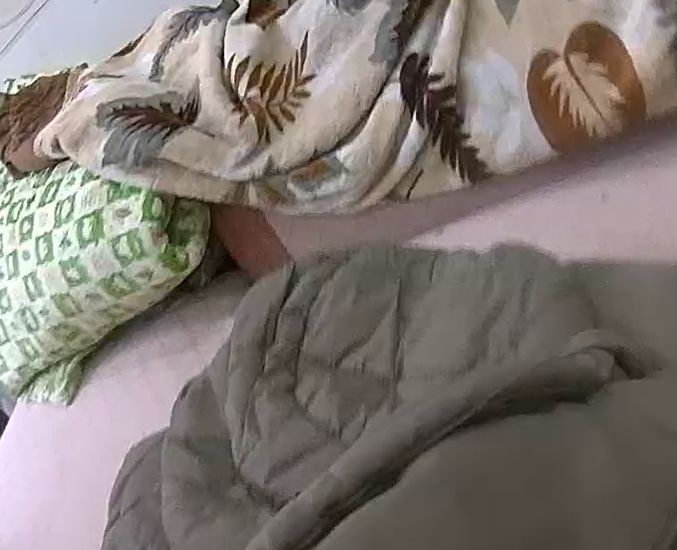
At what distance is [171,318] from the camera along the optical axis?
2.641ft

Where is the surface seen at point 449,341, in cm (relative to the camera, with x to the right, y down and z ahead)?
(5.8, 3.5, 32.0)

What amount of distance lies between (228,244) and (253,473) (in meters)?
0.470

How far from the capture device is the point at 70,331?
2.512ft

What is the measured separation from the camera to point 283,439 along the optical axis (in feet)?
1.075

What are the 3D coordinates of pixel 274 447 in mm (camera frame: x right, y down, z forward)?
(-36, 94, 327)

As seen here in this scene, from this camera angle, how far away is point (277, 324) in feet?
1.358

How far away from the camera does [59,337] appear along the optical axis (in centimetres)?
77.4

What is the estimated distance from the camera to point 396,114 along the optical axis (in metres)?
0.591

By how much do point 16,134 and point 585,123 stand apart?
768 mm

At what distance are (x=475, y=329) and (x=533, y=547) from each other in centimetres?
24.9

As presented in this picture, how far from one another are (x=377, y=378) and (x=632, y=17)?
40.3 centimetres

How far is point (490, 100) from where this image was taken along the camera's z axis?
0.562m

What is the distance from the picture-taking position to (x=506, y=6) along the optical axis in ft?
1.772

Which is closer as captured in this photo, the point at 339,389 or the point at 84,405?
the point at 339,389

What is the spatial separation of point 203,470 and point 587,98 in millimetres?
448

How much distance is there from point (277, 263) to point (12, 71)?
0.660m

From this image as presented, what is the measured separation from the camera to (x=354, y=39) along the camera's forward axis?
2.023ft

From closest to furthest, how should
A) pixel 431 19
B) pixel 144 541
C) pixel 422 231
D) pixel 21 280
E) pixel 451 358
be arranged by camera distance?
pixel 451 358 → pixel 144 541 → pixel 431 19 → pixel 422 231 → pixel 21 280

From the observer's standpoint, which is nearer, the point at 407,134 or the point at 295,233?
the point at 407,134

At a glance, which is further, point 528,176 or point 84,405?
point 84,405

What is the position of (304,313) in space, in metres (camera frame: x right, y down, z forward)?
(-0.023, 0.025, 0.409)

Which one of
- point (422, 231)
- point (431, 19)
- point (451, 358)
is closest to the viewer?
point (451, 358)
